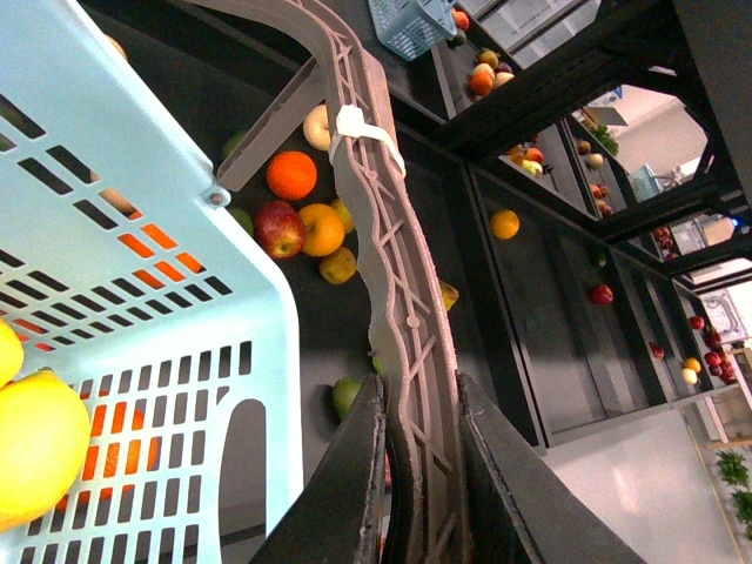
> The orange at (290, 173): which way does the turquoise basket at (155, 308) have to move to get there, right or left?
Right.
> Is the gripper opening of 4 centimetres too narrow to fit around the orange at (290, 173)?
Yes.
> On the screen, which way vertically is the orange at (290, 173) from the turquoise basket at (155, 308)? Up or down?
Up.
> To place the lemon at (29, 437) at the turquoise basket at (155, 308), which direction across the image would it travel, left or right?
Right.
